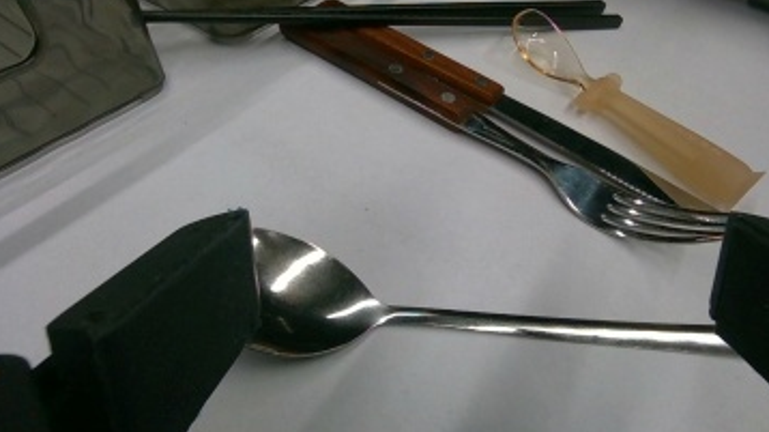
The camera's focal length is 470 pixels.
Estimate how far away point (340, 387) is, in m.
0.126
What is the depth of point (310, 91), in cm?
19.8
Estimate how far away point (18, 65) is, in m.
0.139
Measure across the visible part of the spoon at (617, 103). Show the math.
Physical size ≈ 13.0 cm
Edge pixels: (513, 26), (741, 195)
Size in the image = sqrt((741 - 513)^2 + (195 - 26)^2) = 284 px
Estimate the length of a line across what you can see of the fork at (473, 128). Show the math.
Physical size ≈ 18.9 cm
Edge pixels: (291, 39), (704, 242)
Size in the image = sqrt((704 - 291)^2 + (242 - 39)^2) = 460 px
